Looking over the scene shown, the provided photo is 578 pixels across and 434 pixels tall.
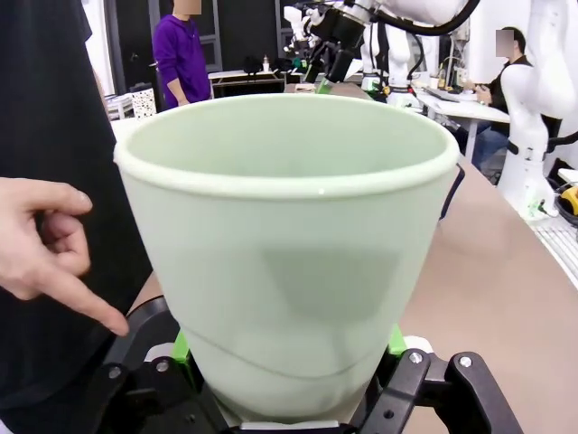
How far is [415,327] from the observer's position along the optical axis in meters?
0.309

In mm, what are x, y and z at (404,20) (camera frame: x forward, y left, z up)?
(487, -209, 365)

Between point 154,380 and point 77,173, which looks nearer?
point 154,380

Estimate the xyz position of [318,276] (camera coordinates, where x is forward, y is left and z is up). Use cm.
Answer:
(5.9, -0.5, -1.0)

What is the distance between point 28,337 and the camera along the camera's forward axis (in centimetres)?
25.6

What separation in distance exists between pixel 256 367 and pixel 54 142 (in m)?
0.340

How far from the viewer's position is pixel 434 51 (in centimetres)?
309.7

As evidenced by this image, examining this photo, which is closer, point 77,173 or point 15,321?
point 15,321

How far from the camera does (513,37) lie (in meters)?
1.590

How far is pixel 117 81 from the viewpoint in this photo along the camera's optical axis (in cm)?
440.6

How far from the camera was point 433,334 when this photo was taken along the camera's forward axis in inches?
11.77

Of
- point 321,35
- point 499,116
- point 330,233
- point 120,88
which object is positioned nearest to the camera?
point 330,233

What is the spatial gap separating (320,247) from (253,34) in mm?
4736

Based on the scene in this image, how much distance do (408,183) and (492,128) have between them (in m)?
2.372

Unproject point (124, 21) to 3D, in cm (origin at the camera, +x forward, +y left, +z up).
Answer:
(392.1, 253.0, 309.9)

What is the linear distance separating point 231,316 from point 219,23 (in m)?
4.872

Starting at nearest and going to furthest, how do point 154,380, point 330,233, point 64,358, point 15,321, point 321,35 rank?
point 330,233, point 154,380, point 15,321, point 64,358, point 321,35

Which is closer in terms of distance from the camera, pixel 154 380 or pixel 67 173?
pixel 154 380

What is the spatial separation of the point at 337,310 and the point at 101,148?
38.9 cm

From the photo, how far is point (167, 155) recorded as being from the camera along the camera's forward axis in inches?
3.80

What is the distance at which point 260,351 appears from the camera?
0.072 m

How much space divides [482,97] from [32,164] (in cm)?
249.7

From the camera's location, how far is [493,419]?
2.51 inches
